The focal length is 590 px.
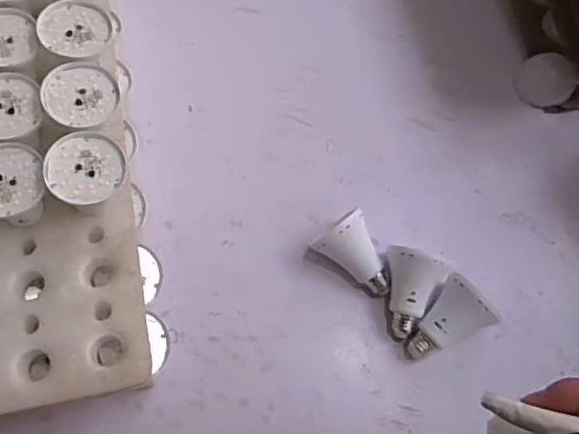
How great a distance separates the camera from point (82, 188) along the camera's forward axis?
461 millimetres

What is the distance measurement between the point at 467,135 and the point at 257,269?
0.293m

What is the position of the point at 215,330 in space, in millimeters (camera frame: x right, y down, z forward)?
(-80, 121, 625)

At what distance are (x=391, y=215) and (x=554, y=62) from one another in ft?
0.877

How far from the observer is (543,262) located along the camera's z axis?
669 mm

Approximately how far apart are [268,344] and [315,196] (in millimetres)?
177

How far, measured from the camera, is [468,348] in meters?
0.628

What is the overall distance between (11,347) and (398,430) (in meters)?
0.371

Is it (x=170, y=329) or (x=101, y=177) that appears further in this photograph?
(x=170, y=329)

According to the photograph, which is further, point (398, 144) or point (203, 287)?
point (398, 144)

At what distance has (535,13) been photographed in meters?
0.772

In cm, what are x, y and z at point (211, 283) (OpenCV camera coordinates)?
(-8.7, 7.3, 64.2)

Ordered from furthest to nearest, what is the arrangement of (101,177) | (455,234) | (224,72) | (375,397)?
(224,72) > (455,234) > (375,397) > (101,177)

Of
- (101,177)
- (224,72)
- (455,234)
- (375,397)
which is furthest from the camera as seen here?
(224,72)

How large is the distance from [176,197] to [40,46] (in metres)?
0.231

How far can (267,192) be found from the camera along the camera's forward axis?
681 mm

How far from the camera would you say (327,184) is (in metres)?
0.692

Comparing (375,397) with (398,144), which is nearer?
(375,397)

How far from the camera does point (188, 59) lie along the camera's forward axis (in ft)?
2.432

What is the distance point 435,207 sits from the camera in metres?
0.677

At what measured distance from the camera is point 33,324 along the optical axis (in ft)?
1.580

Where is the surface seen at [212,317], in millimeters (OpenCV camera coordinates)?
(-84, 108, 629)

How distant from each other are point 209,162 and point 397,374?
312 millimetres
